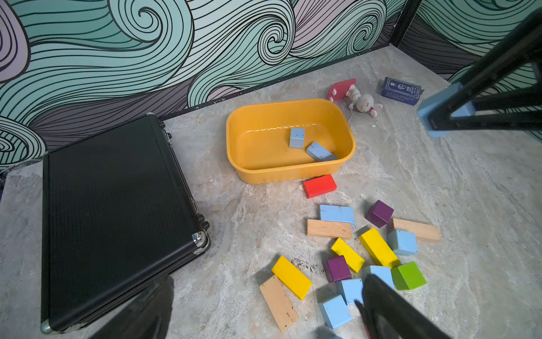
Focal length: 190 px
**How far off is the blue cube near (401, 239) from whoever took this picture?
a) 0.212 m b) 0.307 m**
b

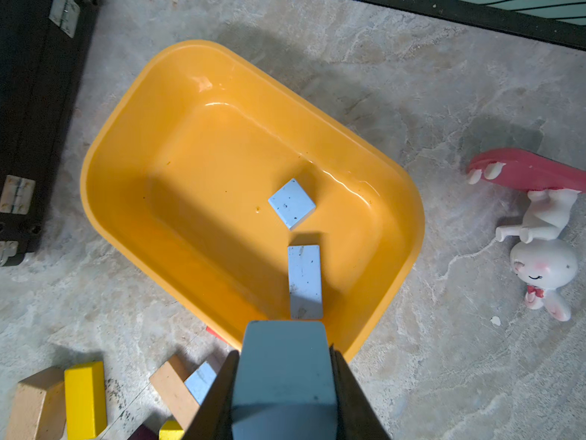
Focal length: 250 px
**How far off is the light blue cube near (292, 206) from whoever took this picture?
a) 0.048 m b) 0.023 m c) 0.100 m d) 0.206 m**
d

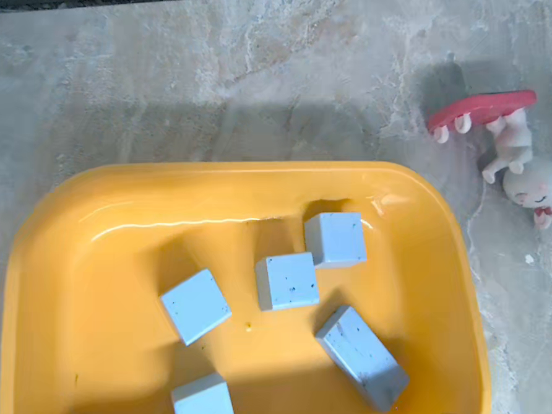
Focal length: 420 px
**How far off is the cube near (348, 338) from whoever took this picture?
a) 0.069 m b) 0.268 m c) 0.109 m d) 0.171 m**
b

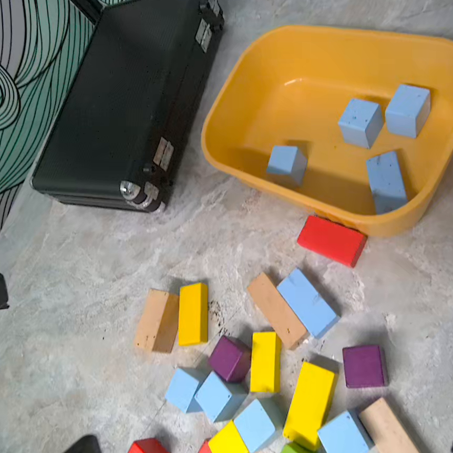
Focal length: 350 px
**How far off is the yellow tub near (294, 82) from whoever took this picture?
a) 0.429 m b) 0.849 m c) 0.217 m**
a

